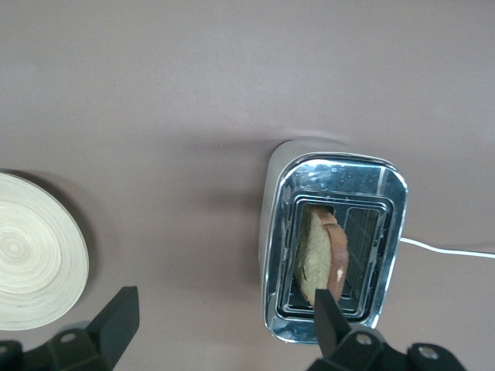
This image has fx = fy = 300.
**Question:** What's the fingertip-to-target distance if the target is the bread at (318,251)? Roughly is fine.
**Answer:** About 186 millimetres.

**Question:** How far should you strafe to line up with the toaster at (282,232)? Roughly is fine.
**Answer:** That's 51 millimetres right.

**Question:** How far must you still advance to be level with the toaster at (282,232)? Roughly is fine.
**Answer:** 185 millimetres forward.

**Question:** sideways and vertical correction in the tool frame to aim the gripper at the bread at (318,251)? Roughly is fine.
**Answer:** You'd move 88 millimetres right and 30 millimetres down.

